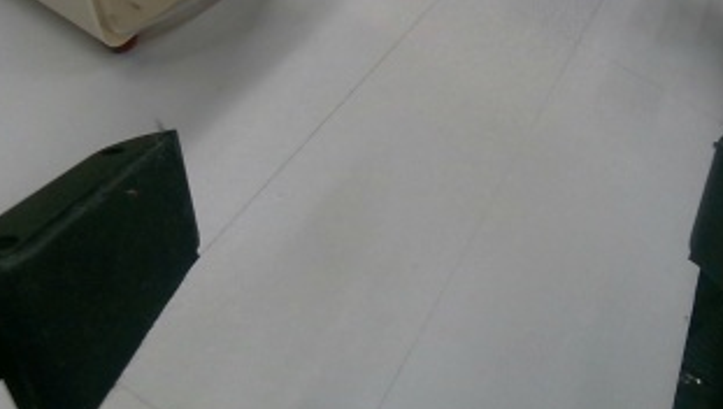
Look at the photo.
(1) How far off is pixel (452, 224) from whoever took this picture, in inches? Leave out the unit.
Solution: 9.3
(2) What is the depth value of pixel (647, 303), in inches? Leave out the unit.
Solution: 9.0
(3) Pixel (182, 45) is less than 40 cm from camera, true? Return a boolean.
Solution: true
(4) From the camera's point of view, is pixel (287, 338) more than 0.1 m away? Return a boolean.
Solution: true
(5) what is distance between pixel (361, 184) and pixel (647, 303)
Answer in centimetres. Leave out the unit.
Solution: 14.7
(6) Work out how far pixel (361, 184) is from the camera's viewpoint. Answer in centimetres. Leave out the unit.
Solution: 24.0
